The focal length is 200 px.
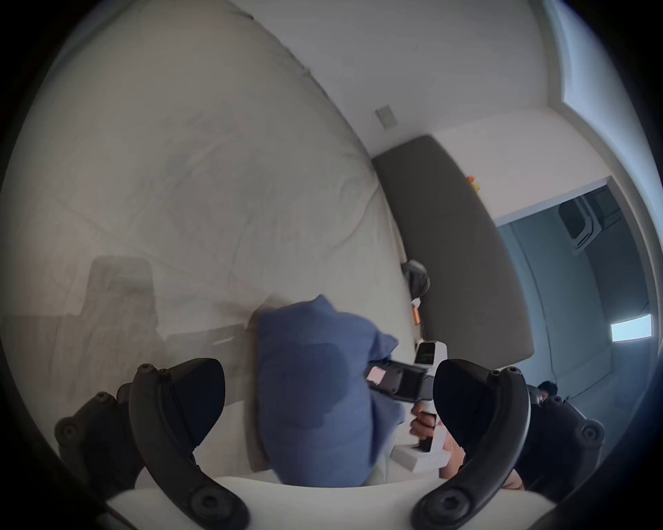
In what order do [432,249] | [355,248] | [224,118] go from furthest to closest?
1. [432,249]
2. [355,248]
3. [224,118]

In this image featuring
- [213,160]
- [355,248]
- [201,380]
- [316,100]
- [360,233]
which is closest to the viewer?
[201,380]

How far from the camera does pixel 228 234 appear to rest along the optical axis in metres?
0.151

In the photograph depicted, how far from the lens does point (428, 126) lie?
42.18 inches

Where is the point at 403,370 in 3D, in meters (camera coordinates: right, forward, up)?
(0.093, 0.219, -0.135)

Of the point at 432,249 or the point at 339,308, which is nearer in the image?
the point at 339,308

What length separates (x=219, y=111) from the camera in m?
0.166

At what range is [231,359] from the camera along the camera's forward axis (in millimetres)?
120

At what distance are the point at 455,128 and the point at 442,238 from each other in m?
1.005

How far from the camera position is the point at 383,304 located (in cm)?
44.3

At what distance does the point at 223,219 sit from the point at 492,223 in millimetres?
1051

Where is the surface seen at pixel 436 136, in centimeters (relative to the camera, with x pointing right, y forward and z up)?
(78.1, 112.0, 96.9)

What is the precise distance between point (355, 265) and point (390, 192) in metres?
0.932

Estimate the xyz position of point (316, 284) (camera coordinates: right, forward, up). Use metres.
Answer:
(-0.019, 0.242, -0.023)

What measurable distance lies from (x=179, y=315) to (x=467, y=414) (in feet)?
0.526

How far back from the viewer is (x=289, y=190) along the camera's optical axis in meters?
0.251

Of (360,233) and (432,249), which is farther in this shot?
(432,249)

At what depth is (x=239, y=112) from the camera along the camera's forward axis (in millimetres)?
198

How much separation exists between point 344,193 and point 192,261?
1.294ft

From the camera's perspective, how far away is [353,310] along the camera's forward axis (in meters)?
0.304

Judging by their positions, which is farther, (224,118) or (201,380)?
(224,118)

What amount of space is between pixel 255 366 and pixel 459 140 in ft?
5.283

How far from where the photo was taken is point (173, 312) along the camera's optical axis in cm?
9.5
